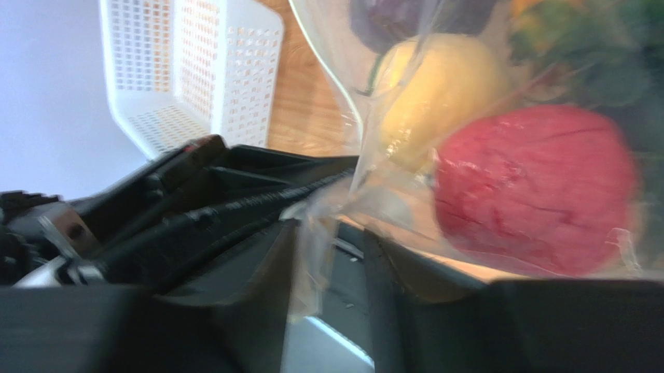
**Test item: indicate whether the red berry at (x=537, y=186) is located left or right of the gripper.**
right

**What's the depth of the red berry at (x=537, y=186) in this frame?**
Estimated at 11.2 centimeters.

